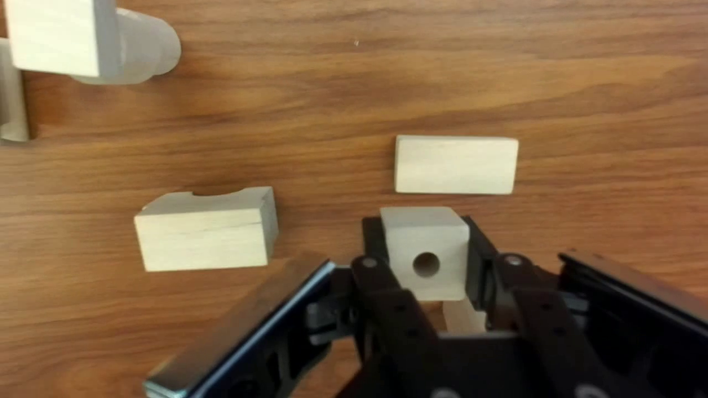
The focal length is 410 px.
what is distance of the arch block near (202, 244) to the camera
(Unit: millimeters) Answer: 189 mm.
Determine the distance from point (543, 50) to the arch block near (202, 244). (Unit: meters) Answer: Estimated: 0.191 m.
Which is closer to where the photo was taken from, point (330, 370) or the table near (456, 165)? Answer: That's the table near (456, 165).
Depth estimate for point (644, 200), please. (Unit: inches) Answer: The camera is 8.7 in from point (644, 200).
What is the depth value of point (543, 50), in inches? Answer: I'd estimate 8.0 in.
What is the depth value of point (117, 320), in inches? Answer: Point (117, 320) sits about 10.0 in away.
